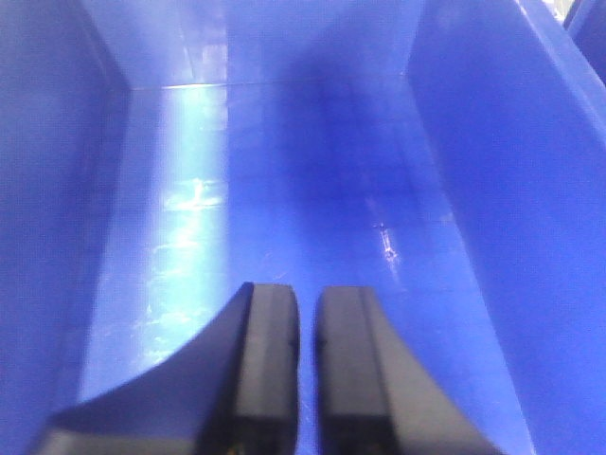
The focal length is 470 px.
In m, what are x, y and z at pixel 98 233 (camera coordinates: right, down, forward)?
(-0.155, 0.021, 0.377)

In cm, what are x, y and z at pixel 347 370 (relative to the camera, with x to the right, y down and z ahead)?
(1.0, 2.8, 8.0)

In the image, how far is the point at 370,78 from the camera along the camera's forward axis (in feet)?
1.584

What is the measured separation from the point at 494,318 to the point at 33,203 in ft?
1.061

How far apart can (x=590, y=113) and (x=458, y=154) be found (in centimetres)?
14.3

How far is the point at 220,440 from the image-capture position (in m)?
0.066

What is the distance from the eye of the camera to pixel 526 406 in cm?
29.9

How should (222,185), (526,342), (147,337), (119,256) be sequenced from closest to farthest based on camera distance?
(526,342), (147,337), (119,256), (222,185)

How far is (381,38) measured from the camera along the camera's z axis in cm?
44.9

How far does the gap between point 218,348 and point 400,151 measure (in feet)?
1.218

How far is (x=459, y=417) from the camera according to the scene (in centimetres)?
6.8

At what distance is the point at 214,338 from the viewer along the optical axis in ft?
0.286

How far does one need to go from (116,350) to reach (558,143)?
0.305 m

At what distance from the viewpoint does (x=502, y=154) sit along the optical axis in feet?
1.035

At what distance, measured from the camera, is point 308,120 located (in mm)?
452

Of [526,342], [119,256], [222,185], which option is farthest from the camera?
[222,185]

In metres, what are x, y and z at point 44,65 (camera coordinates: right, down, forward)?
(-0.176, -0.101, 0.337)

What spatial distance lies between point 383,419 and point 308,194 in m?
0.336

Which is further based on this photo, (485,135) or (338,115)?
(338,115)

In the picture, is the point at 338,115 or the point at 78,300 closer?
the point at 78,300

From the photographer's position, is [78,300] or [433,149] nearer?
[78,300]

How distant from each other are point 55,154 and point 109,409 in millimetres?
323

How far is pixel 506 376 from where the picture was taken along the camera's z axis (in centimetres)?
31.5
